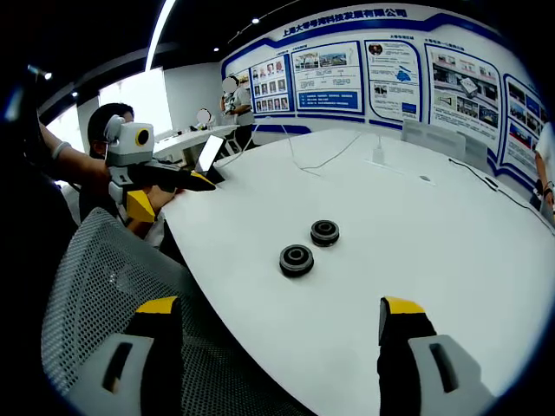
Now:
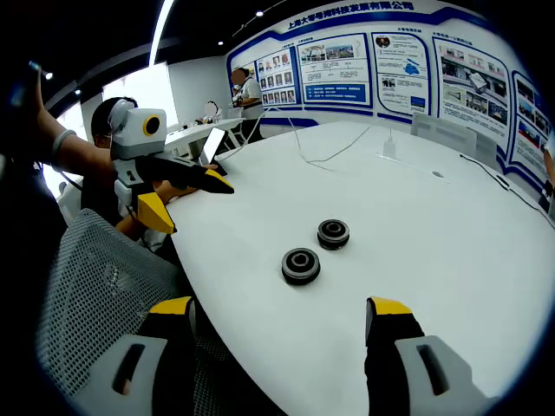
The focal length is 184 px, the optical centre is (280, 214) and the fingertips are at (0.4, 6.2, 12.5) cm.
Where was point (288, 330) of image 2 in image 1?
[286, 317]
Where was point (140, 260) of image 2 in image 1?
[146, 256]
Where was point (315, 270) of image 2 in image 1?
[309, 263]
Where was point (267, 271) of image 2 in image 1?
[264, 265]
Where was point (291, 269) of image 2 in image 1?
[288, 263]
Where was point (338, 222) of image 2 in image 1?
[329, 222]
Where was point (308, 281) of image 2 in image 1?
[303, 273]
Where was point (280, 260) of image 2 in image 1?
[278, 255]
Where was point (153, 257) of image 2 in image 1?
[158, 254]
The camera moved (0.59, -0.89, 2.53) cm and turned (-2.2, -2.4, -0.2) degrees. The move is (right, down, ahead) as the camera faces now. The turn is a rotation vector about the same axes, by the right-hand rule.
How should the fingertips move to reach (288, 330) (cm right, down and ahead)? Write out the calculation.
Same point in image 1: (286, 317)
Lens distortion: too large to triangulate
Estimated depth ≈ 15.0 cm
Right of the camera ≈ 0.7 cm
Down from the camera ≈ 11.1 cm
Offset = (right, down, depth) - fingertips = (0.7, 11.1, 15.0) - (0.4, 6.2, 12.5) = (0.3, 4.9, 2.5) cm
If I closed now, would that point be between the fingertips? no
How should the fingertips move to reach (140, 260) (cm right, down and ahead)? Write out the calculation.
Same point in image 1: (146, 256)
Lens distortion: too large to triangulate
Estimated depth ≈ 17.0 cm
Right of the camera ≈ -17.1 cm
Down from the camera ≈ 5.6 cm
Offset = (right, down, depth) - fingertips = (-17.1, 5.6, 17.0) - (0.4, 6.2, 12.5) = (-17.5, -0.6, 4.5) cm
If I closed now, would that point be between the fingertips? no
